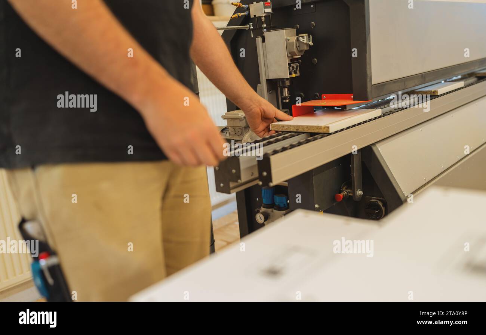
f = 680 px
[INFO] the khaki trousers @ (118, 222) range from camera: 4.3 ft.
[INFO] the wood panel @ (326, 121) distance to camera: 6.2 ft.
